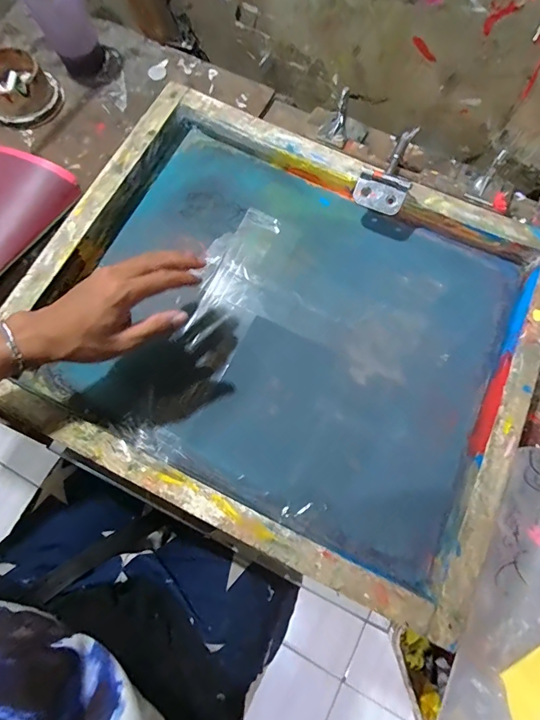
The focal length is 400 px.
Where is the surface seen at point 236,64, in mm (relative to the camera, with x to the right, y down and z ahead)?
(-52, -472, 612)

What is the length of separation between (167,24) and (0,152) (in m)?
0.318

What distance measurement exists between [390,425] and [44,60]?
691 mm

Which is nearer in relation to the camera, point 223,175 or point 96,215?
point 96,215

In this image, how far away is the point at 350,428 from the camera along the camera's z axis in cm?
44.2

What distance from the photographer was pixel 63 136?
54.4cm

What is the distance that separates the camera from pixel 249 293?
0.486 metres

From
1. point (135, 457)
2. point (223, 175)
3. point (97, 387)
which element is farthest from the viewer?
point (223, 175)

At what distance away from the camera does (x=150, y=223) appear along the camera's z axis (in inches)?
19.91

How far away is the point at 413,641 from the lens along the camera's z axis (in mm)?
785

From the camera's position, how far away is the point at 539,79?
42.4cm

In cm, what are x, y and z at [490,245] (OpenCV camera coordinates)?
(27.4, -14.3, 47.5)

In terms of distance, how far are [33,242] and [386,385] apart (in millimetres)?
458

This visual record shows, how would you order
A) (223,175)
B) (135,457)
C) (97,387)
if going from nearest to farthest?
1. (135,457)
2. (97,387)
3. (223,175)

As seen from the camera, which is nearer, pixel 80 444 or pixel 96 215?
pixel 80 444

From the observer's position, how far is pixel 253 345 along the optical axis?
0.466m

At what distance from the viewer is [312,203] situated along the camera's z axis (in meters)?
0.516

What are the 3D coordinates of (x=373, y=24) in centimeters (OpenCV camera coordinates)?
(12.7, -41.0, 46.2)

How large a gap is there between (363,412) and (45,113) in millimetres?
583

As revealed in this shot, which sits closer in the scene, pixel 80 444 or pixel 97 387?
pixel 80 444

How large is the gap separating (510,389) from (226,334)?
31.8 cm

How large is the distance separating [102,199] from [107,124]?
159mm

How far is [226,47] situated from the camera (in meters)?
0.595
